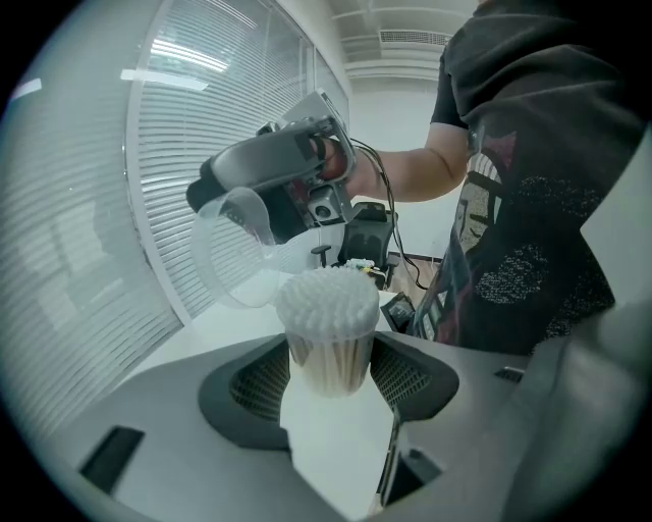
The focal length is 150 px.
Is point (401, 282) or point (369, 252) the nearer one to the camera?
point (369, 252)

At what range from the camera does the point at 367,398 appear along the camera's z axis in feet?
0.90

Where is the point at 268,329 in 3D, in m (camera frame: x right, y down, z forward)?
(-0.179, 0.216, 0.433)

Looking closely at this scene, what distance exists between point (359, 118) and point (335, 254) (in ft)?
5.89

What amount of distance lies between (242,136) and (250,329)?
0.72 m

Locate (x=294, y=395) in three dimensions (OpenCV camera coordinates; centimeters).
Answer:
(-7.1, 29.9, 27.2)

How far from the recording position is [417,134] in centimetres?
147.4

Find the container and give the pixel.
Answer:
(328,326)

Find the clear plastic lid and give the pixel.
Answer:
(236, 250)

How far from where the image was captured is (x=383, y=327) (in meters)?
0.41

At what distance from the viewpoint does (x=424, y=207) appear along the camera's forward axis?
199.7 centimetres

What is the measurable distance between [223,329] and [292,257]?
655 mm

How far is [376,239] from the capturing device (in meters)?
1.49

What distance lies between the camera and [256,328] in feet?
1.42

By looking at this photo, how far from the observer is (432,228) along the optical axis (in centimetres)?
212.9

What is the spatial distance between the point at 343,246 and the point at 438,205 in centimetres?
163.5

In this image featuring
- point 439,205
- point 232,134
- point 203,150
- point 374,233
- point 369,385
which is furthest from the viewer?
point 439,205

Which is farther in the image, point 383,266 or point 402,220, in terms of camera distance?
point 402,220

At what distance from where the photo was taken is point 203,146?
0.35m
